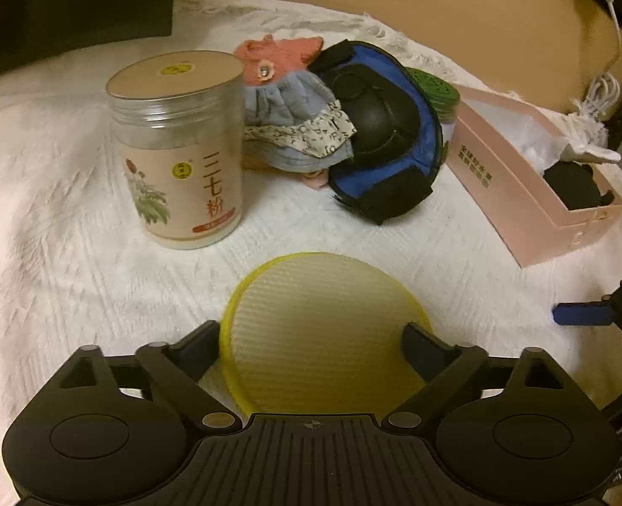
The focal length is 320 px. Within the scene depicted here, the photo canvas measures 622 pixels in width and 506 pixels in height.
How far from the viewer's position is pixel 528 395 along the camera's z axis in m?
0.060

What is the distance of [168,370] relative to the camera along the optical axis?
8.0cm

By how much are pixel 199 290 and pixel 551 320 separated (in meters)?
0.257

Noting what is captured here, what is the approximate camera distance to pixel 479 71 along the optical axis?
344 millimetres

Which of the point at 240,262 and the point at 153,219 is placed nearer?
the point at 153,219

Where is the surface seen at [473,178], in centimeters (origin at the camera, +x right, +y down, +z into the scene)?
(14.9, -6.9, 25.8)

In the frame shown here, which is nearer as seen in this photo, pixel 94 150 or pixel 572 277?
pixel 94 150

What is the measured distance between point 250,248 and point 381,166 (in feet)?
0.338

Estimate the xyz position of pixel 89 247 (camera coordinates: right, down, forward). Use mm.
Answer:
(-148, -4, 175)

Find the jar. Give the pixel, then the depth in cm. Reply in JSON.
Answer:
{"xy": [179, 147], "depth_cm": 13.4}

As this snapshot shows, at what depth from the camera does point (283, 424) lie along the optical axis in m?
0.060

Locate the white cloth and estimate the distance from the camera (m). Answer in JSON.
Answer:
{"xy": [57, 210], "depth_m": 0.170}

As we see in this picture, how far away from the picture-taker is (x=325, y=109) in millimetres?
198

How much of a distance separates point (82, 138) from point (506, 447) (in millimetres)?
297

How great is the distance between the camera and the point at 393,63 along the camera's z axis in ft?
0.672

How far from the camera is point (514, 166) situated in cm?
21.0

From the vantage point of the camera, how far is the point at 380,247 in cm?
21.3

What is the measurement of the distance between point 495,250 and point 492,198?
0.047m

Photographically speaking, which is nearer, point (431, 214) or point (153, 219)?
point (153, 219)
